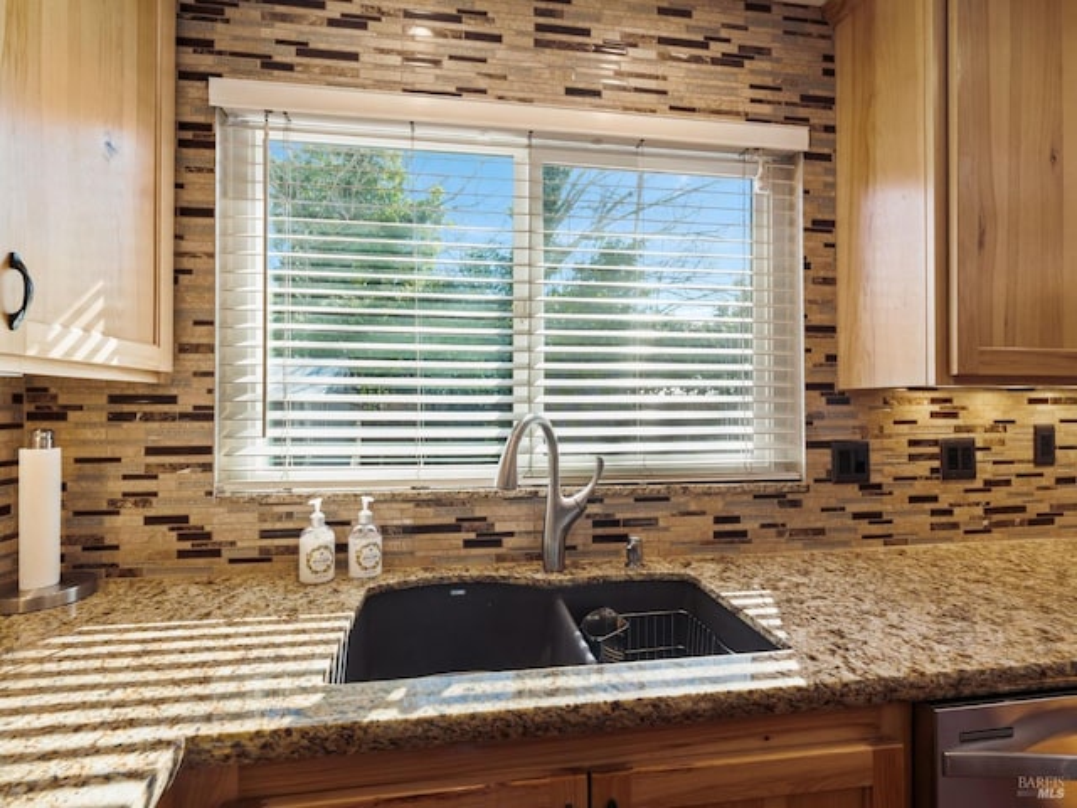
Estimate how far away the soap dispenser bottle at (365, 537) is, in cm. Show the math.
Endpoints: (365, 495), (365, 579)
Actual span ~ 18.0 cm
Span in the image = 579 - 495 = 84 px
Focal length ~ 600 px
Distance = focal length * actual span / span in the image = 600 * 18.0 / 84 = 128.6 cm
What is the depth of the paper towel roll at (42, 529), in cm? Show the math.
Endpoints: (40, 448), (40, 590)
Actual span ~ 26.5 cm
Span in the image = 590 - 448 = 142 px
Distance = focal length * actual span / span in the image = 600 * 26.5 / 142 = 112.0 cm
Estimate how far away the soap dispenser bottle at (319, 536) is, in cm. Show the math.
Endpoints: (317, 497), (316, 585)
Actual span ~ 18.4 cm
Span in the image = sqrt((317 - 316)**2 + (585 - 497)**2) = 88 px
Distance = focal length * actual span / span in the image = 600 * 18.4 / 88 = 125.5 cm
